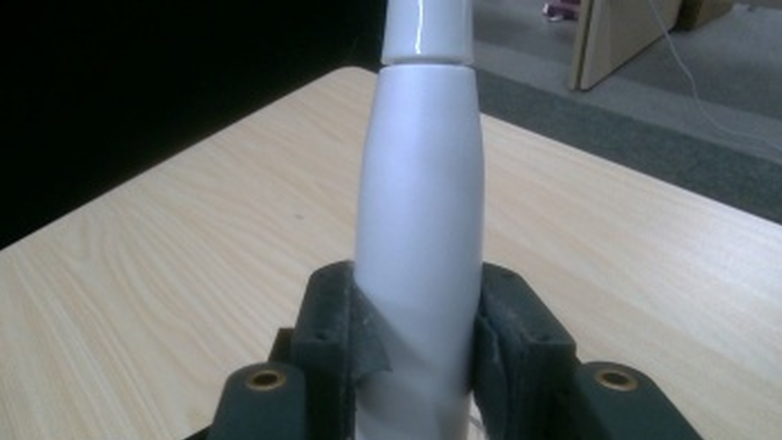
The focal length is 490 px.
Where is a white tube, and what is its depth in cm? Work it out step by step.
Position in the image: (416, 273)
Endpoints: (370, 299), (478, 301)
Apparent size = sqrt((478 - 370)**2 + (301 - 299)**2) = 108 px
Actual size ~ 1.9 cm
Distance = focal length * actual size / apparent size = 490 * 1.9 / 108 = 8.6 cm
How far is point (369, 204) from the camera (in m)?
0.087
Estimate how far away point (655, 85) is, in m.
1.522
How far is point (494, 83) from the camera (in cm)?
170.8
